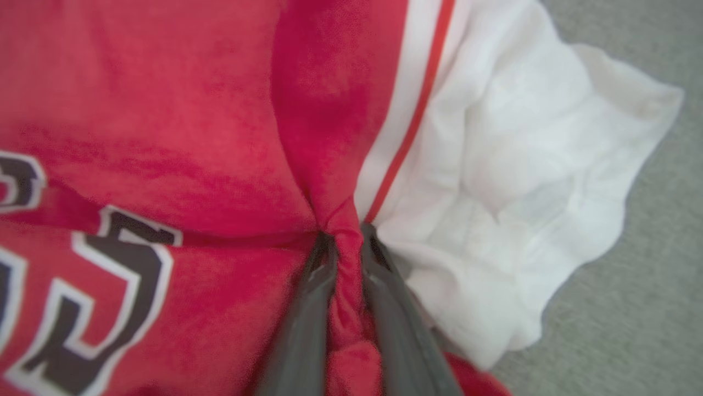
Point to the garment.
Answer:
[165,137]

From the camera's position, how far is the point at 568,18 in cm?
8.9

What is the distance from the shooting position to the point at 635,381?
0.077m

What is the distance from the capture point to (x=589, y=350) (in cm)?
7.8

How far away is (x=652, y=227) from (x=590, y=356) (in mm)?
44

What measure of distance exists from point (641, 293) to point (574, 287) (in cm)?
2.2

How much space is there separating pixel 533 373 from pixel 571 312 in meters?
0.022

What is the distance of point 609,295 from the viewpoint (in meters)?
0.079

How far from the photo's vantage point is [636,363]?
3.03 inches

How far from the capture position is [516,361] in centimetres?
8.0

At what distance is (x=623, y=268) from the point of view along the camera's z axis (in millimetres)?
80

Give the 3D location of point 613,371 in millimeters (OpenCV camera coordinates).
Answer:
(81, 56, 77)

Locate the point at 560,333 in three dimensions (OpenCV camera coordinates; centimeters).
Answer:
(6.4, 4.4, 7.9)

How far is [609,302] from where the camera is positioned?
0.079 m
